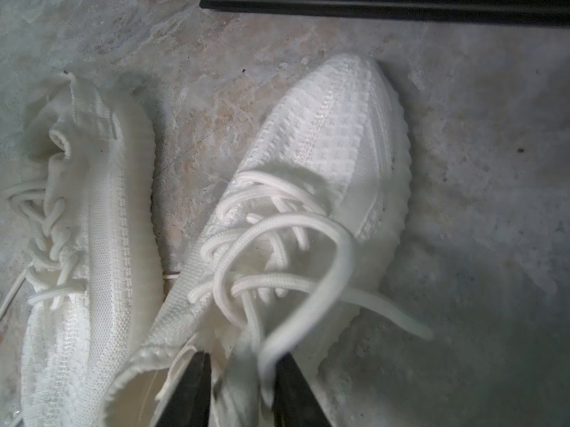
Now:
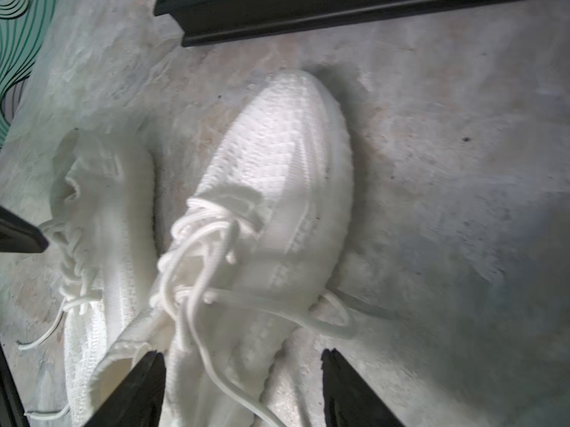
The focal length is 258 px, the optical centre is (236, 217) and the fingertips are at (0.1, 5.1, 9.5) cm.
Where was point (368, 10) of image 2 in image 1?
[427, 8]
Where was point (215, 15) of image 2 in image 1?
out of view
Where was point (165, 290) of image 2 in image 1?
[221, 279]
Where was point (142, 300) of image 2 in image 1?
[141, 295]
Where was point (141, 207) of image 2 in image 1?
[141, 183]
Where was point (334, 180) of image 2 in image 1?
[398, 171]
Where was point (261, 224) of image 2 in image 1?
[330, 209]
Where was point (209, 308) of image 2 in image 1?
[278, 303]
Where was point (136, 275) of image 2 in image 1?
[132, 263]
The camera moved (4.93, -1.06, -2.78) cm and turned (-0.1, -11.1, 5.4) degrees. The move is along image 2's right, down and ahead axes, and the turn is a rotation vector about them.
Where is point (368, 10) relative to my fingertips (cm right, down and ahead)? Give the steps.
Same point in image 1: (427, 8)
Lens distortion: small
Corrected for the turn = (427, 8) rotated by (0.1, 11.1, -5.4) degrees = (492, -54)
Shift in x = 492 - 368 = 124 px
Pixels from centre = 492 - 236 = 256 px
Depth = (focal length · move right - pixels from centre · move ahead) / shift = (258 · 4.93 - 256 · (-2.78)) / 124 = (1271.94 - (-711.68)) / 124 = 1983.62 / 124 = 16.0 cm
Right of the camera ≈ 8.2 cm
Down from the camera ≈ -12.0 cm
From the fingertips = (right, down, depth) - fingertips = (8.2, -12.0, 16.0) - (0.1, 5.1, 9.5) = (8.1, -17.1, 6.5) cm
Would the fingertips close on that exact spot? no
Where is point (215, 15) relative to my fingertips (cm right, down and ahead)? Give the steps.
Same point in image 1: out of view, so can't triangulate
Estimated depth ≈ 20.6 cm
Right of the camera ≈ -1.7 cm
Down from the camera ≈ -15.1 cm
From the fingertips = (right, down, depth) - fingertips = (-1.7, -15.1, 20.6) - (0.1, 5.1, 9.5) = (-1.8, -20.2, 11.1) cm
Would the fingertips close on that exact spot? no
